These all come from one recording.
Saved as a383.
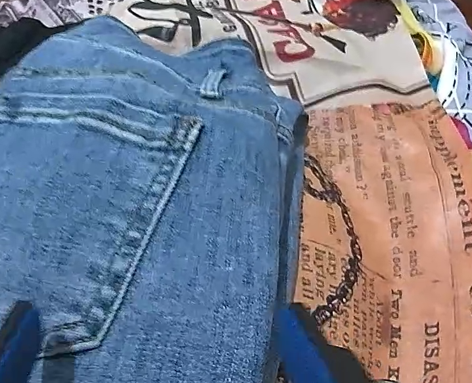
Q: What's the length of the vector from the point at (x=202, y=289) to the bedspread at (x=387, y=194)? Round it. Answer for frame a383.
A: 18 cm
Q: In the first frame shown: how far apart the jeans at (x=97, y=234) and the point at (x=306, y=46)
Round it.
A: 29 cm
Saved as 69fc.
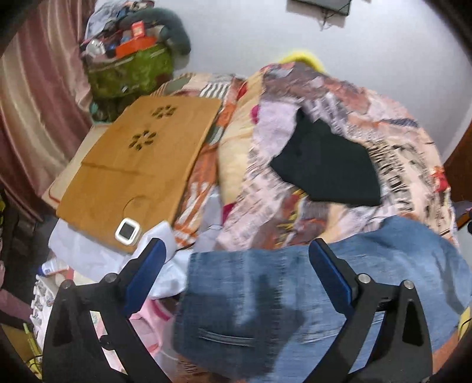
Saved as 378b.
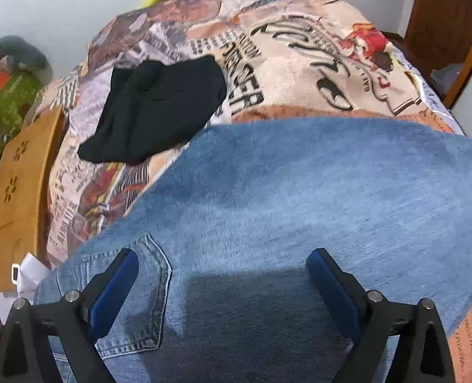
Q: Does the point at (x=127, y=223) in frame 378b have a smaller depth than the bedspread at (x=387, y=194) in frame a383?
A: yes
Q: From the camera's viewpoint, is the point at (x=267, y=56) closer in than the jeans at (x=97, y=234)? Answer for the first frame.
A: no
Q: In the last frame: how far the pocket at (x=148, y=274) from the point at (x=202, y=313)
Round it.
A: 6 cm
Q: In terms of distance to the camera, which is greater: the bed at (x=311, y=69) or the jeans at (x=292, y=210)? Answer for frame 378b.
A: the bed
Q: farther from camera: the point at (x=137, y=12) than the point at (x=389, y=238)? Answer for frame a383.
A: yes
